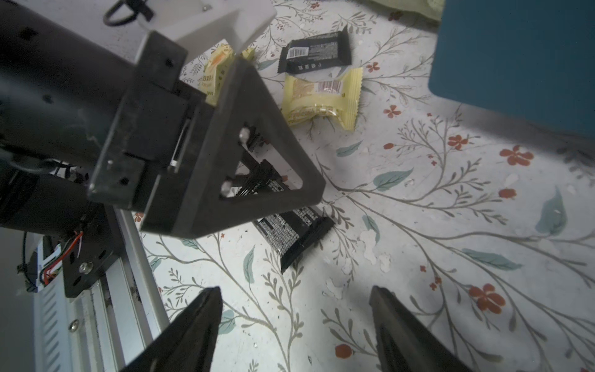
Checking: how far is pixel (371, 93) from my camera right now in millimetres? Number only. 214
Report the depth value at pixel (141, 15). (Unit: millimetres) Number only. 115
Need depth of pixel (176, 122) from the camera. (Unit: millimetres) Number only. 88
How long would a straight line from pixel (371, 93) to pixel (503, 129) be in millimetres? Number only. 109
